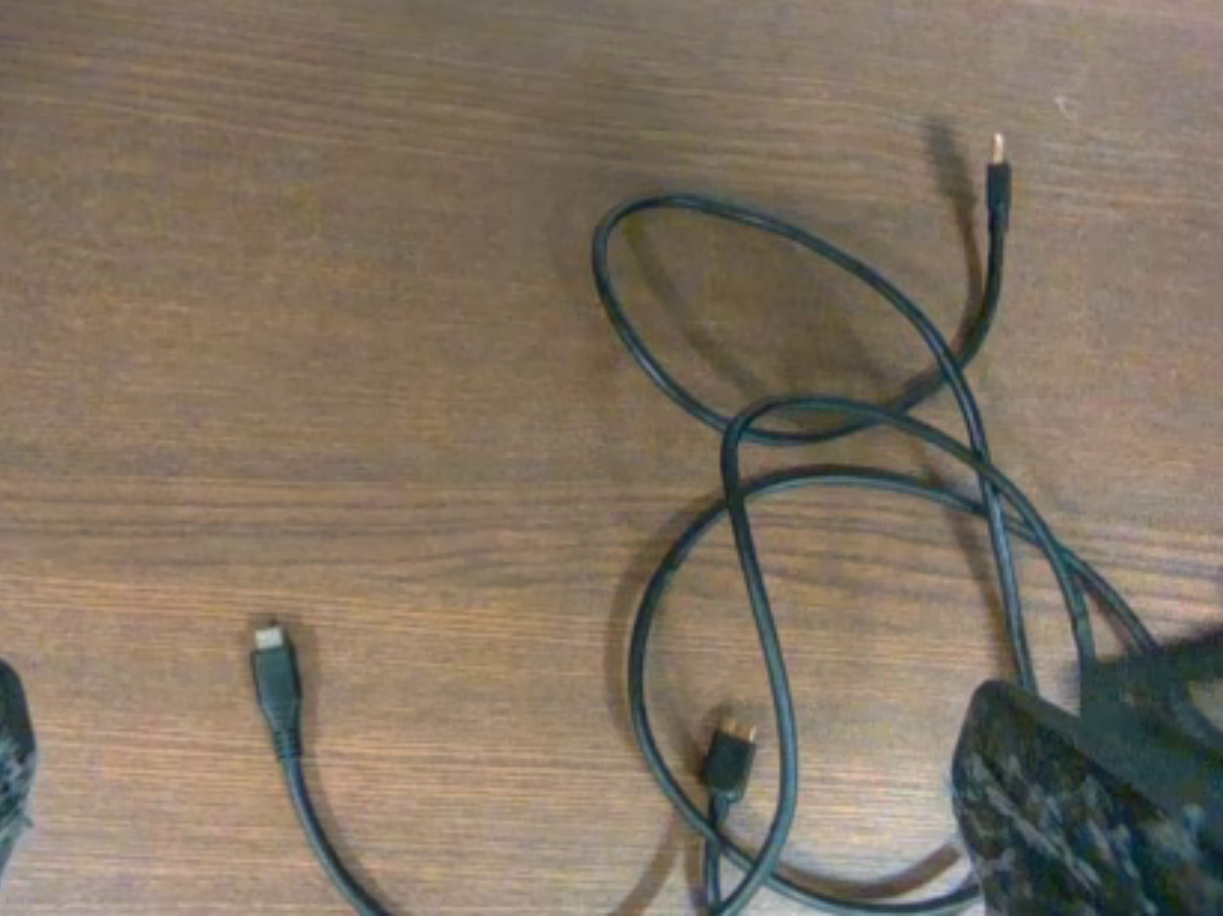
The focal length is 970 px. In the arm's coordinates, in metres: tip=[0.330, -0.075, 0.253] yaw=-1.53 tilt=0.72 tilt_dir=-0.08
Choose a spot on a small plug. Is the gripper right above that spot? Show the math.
Small plug: at (733, 739)
Going straight down, the gripper lands at: (436, 662)
Offset right in the image ≈ 0.107 m
Offset up in the image ≈ -0.027 m
Image right, in the arm's axes = (cos(yaw), sin(yaw)) = (cos(-1.53), sin(-1.53)) = (0.041, -0.999)
Image up, in the arm's axes = (-sin(yaw), cos(yaw)) = (0.999, 0.041)
Move = offset right * image right + offset up * image up = 0.107 * (0.041, -0.999) + (-0.027) * (0.999, 0.041) = (-0.023, -0.108) m
Target = tip + move = (0.330, -0.075) + (-0.023, -0.108) = (0.307, -0.183) m
Distance to move = sqrt((-0.023)^2 + (-0.108)^2) = 0.110 m
Lined up (within 0.02 m)? 0.110 >= 0.02, so no
